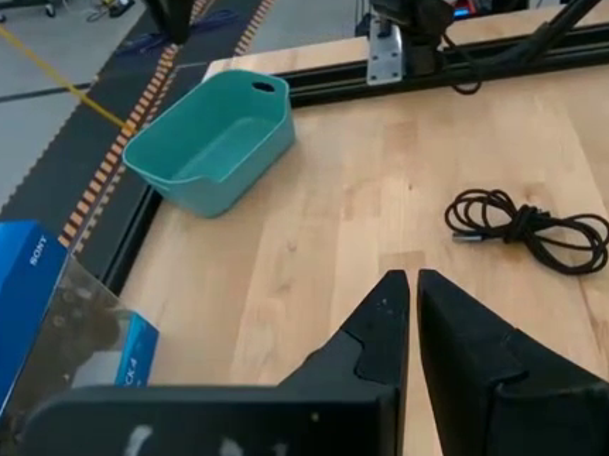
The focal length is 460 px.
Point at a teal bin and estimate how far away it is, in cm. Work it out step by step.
Pixel: (209, 147)
Endpoints: (161, 193), (277, 77)
Size in the image = √((277 − 161)² + (193 − 77)²) = 164 px
Real size ≈ 21.3 cm
Depth = focal length × real size ÷ size in the image = 460 × 21.3 ÷ 164 = 59.7 cm
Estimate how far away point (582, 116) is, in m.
0.556
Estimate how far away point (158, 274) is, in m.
0.524
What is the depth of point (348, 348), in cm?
6.8
